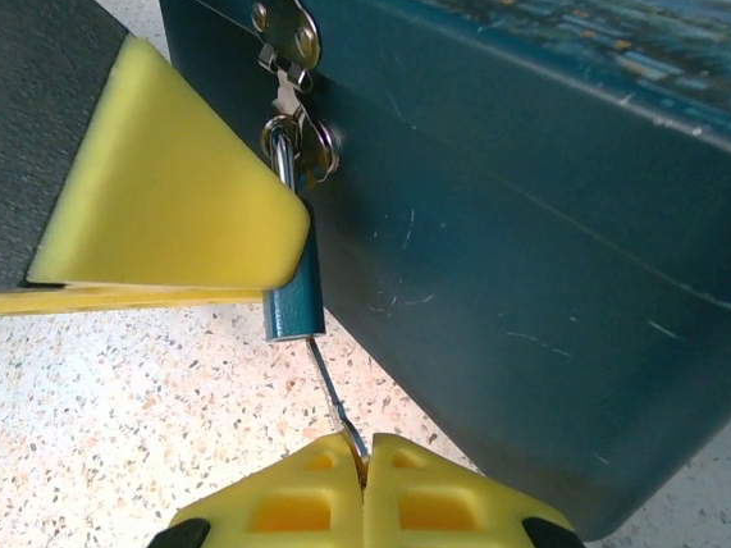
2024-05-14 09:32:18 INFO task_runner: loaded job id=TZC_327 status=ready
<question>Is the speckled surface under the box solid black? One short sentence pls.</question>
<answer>No, it's a pale surface with small coloured specks.</answer>
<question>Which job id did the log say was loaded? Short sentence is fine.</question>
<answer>The loaded job id is TZC_327.</answer>
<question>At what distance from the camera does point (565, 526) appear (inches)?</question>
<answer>Around 2.4 inches.</answer>
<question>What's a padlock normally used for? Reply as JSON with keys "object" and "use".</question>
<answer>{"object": "padlock", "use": "securing a latch or hasp so it can't be opened without the key or code"}</answer>
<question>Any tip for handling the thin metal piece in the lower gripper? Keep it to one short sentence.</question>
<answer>Hold it firmly and keep it straight so it doesn't bend or slip.</answer>
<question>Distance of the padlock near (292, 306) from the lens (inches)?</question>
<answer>I'd say 3.4 inches.</answer>
